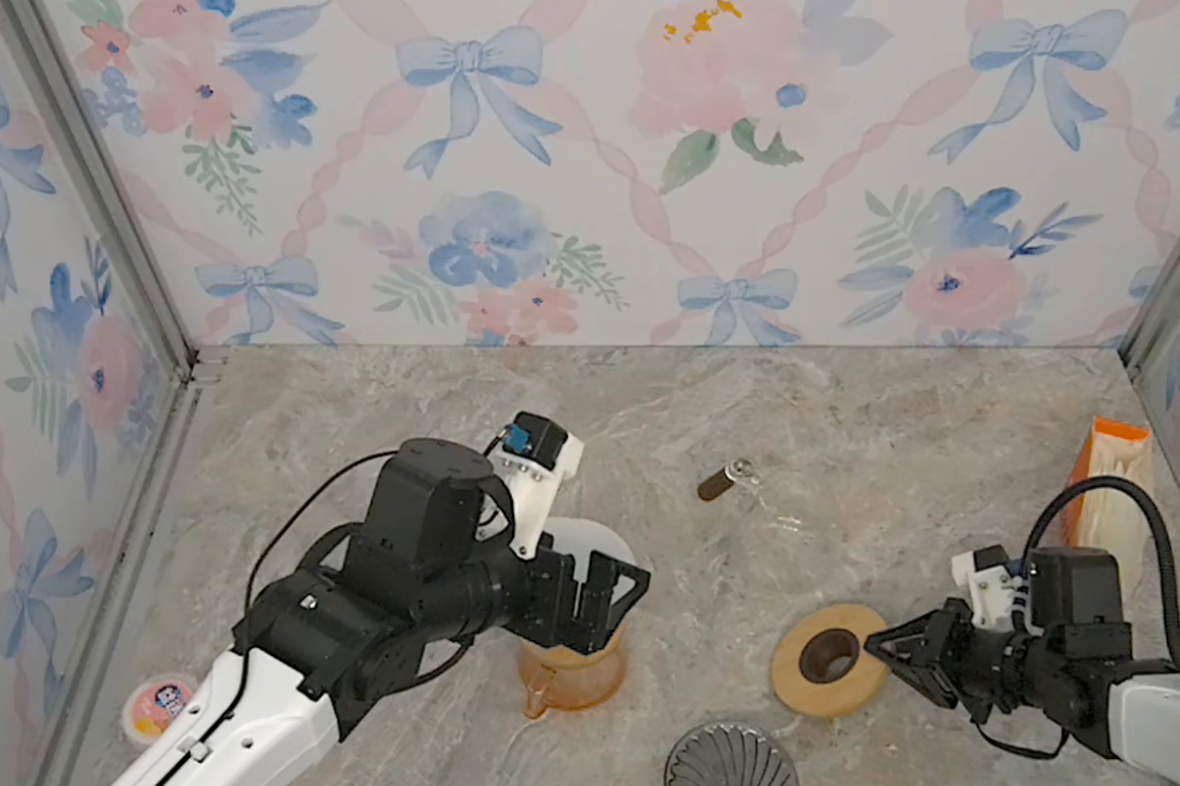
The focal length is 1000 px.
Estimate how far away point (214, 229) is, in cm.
112.6
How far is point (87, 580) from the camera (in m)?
1.066
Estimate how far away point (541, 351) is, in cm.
124.1
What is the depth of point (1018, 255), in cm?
116.1
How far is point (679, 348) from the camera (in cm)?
124.3
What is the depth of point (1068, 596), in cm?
73.8
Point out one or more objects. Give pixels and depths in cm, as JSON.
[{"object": "grey ribbed glass dripper", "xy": [731, 785], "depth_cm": 85.8}, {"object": "clear glass carafe wooden handle", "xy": [719, 478], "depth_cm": 101.1}]
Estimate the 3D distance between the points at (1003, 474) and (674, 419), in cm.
37.4
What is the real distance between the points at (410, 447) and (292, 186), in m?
0.613
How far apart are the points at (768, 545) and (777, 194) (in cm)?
38.4
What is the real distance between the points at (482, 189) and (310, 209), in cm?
19.3
